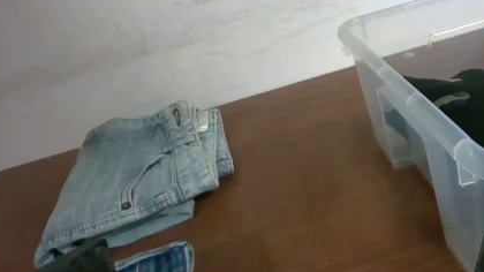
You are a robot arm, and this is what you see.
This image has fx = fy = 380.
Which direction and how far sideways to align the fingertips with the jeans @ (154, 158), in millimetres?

Roughly 182 millimetres to the left for the jeans @ (154, 158).

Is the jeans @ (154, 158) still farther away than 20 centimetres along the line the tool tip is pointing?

yes

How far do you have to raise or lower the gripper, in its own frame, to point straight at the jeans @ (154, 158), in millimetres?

The up/down offset of the jeans @ (154, 158) from the tool axis, in the end effector's frame, is 175 millimetres down.

